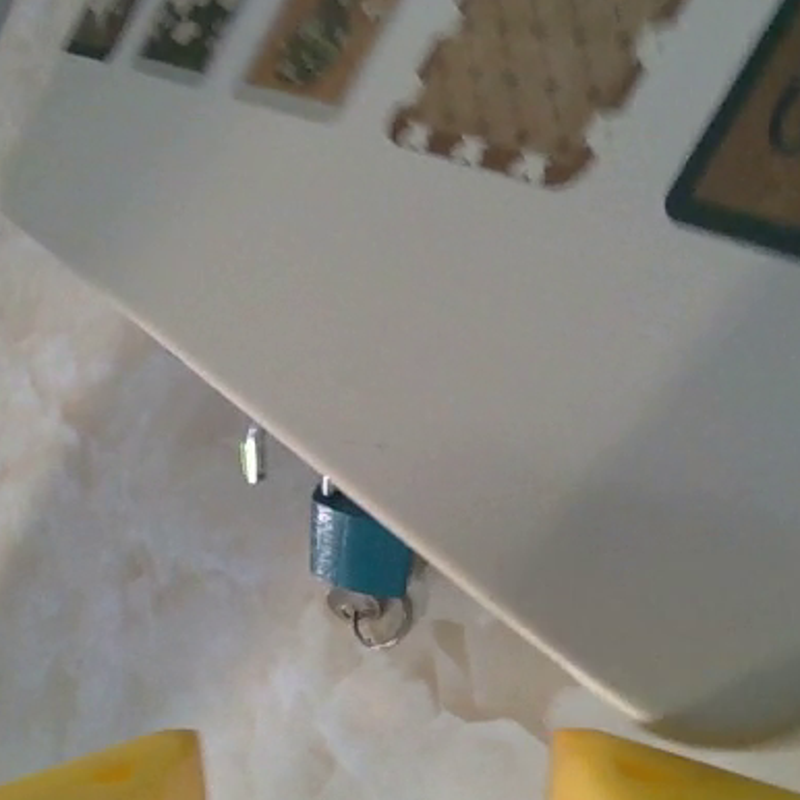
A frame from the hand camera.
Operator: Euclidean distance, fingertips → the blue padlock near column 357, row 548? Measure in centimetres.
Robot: 9.8
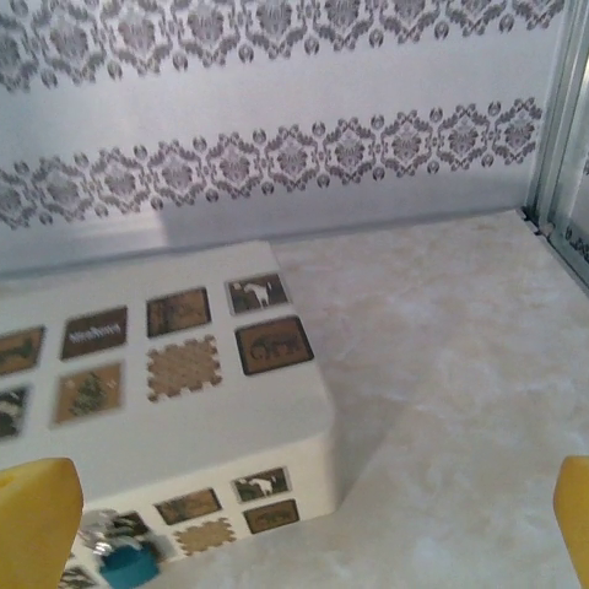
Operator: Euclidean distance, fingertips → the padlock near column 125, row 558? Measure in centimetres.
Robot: 20.0
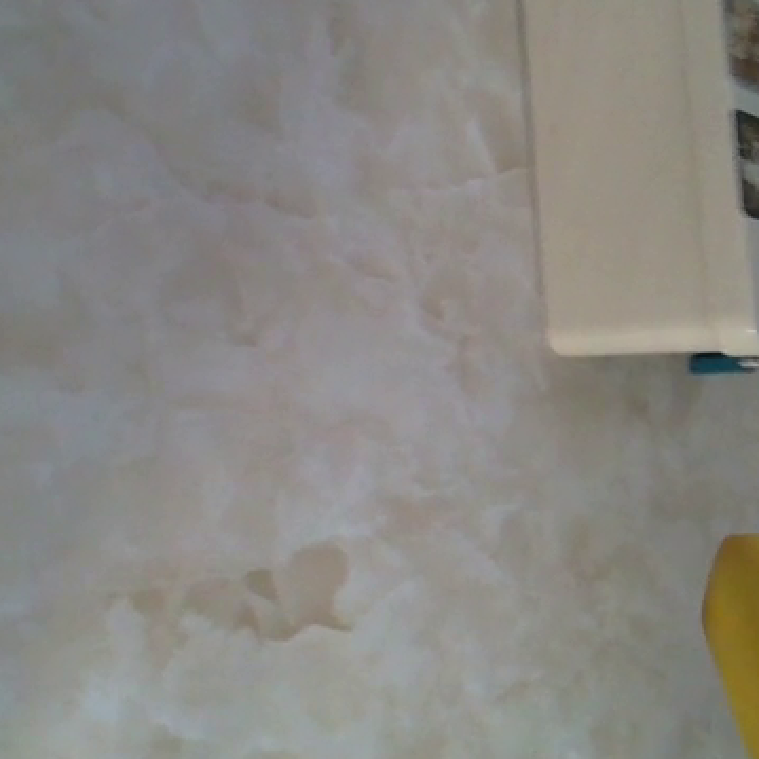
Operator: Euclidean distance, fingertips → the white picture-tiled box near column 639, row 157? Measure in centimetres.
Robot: 27.1
